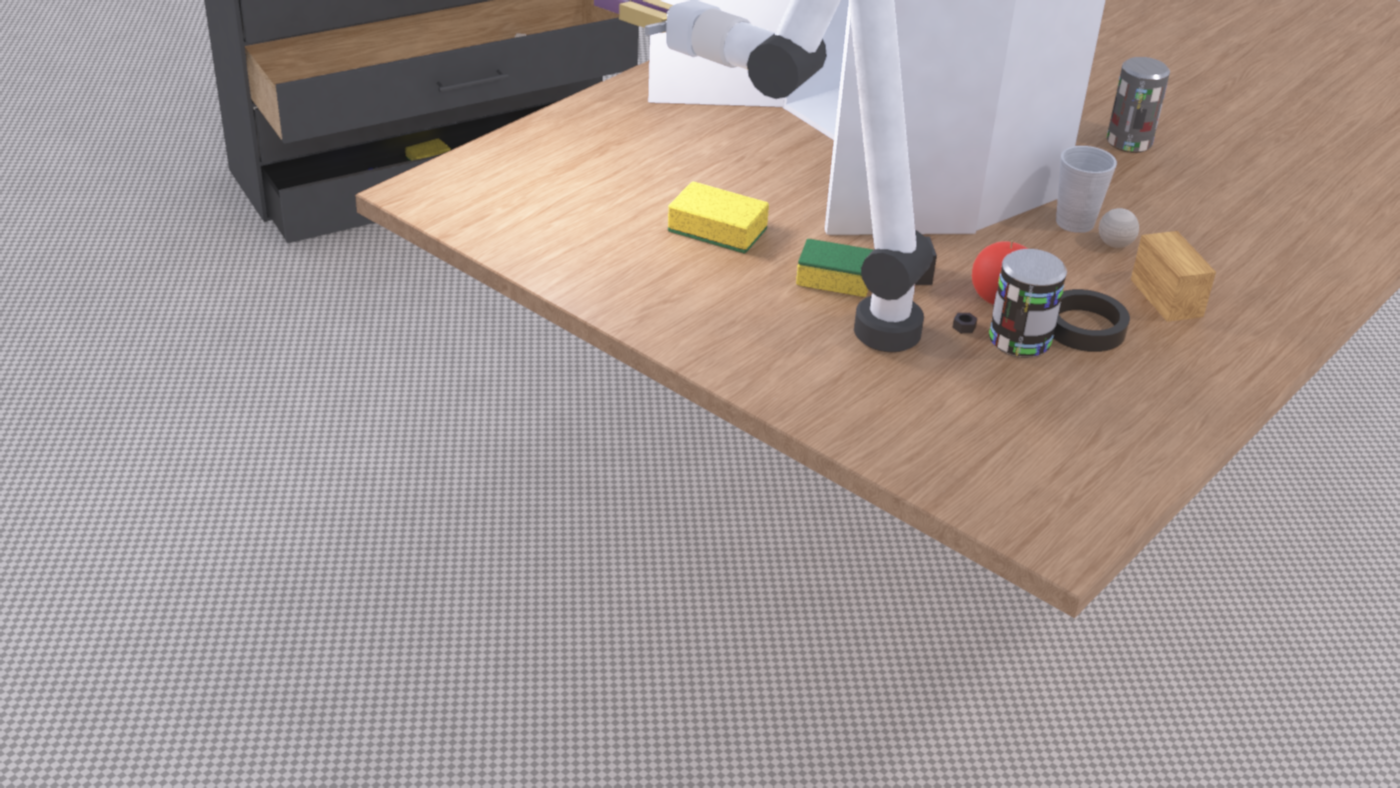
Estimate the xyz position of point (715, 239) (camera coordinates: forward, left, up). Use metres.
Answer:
(2.088, -0.020, 0.197)

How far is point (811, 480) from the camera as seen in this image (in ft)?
10.458

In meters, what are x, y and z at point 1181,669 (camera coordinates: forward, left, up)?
(2.830, -0.833, -0.477)

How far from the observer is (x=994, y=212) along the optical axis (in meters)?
2.157

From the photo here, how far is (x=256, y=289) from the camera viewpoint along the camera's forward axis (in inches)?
142.58

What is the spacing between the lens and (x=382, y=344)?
11.415 ft

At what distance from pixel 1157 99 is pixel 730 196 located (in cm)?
64.7

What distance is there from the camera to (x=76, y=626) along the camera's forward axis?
2792mm

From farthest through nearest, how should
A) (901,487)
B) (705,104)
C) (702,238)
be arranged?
1. (705,104)
2. (702,238)
3. (901,487)

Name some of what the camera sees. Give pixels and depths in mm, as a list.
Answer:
- nut [964, 322]: 1958 mm
- sponge [718, 217]: 2073 mm

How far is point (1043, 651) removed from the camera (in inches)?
112.18

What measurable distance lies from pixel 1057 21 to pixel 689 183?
1.725 feet

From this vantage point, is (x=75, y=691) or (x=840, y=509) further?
(x=840, y=509)

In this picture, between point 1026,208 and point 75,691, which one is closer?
point 1026,208

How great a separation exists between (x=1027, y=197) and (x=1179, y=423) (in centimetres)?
46.5

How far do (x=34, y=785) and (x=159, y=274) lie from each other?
143.6 cm

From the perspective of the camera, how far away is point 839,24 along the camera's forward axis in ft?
7.800

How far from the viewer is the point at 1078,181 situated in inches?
83.01
